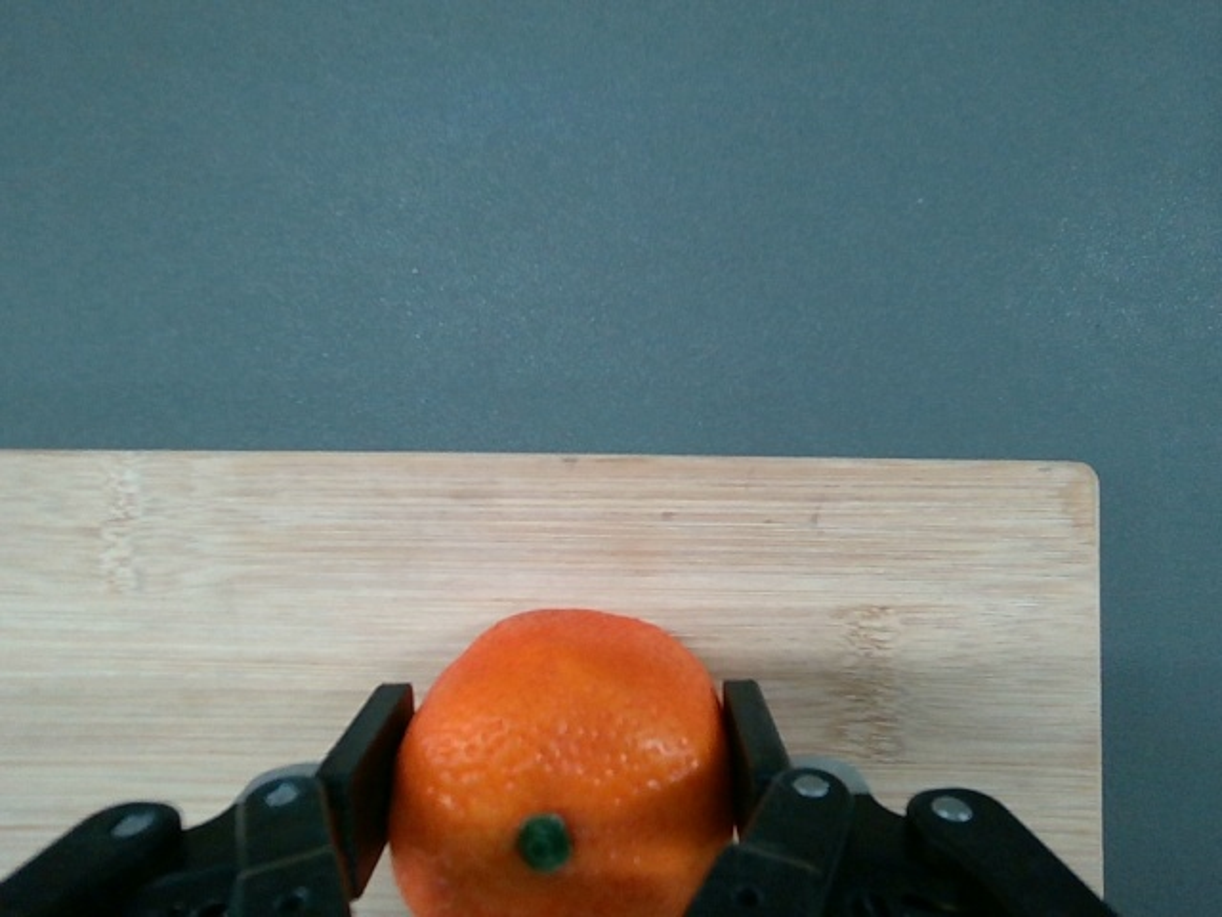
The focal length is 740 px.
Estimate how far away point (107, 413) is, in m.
0.20
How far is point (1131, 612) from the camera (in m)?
0.19
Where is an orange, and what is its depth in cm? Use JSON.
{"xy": [562, 778], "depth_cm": 11.8}
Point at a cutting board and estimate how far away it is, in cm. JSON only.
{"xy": [205, 606], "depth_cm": 18.0}
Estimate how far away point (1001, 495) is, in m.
0.18
